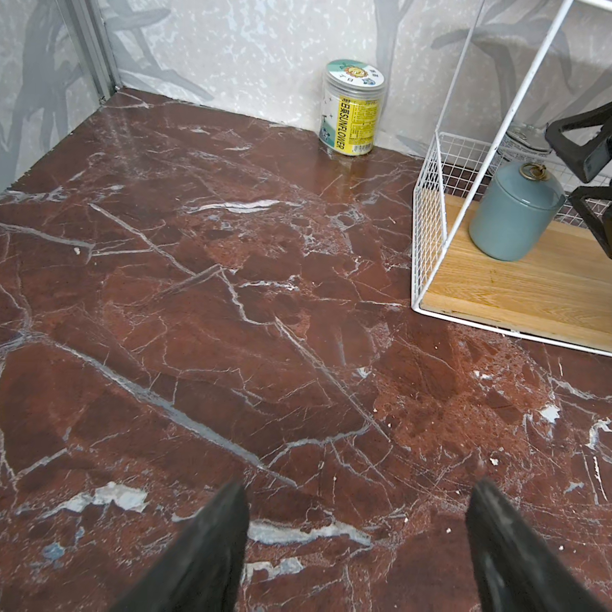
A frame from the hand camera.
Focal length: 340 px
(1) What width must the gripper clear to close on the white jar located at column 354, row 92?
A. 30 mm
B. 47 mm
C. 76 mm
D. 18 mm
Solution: C
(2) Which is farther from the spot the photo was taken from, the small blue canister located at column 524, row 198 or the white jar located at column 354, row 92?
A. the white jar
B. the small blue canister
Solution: A
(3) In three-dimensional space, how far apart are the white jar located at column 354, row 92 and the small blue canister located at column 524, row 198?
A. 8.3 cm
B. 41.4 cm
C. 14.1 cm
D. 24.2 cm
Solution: D
